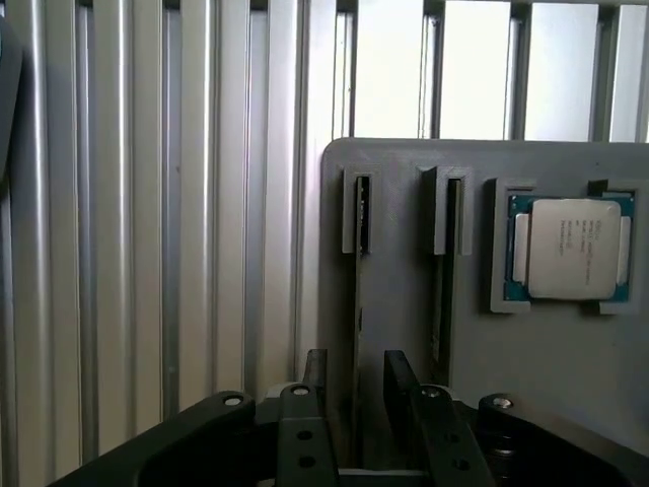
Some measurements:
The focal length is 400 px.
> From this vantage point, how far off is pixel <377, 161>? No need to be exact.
Approx. 179 millimetres.
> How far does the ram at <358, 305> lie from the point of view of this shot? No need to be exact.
Approx. 166 millimetres.
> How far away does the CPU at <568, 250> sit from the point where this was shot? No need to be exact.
Approx. 166 millimetres.
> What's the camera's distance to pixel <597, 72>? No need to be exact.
Approx. 184 millimetres.
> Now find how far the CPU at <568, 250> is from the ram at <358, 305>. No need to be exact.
Approx. 91 millimetres.
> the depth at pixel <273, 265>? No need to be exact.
Approx. 189 millimetres.
